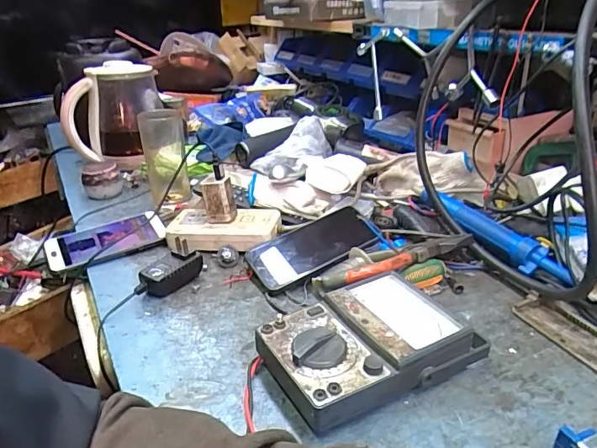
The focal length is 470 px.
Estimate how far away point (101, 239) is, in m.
0.63
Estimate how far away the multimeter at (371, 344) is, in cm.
42.8
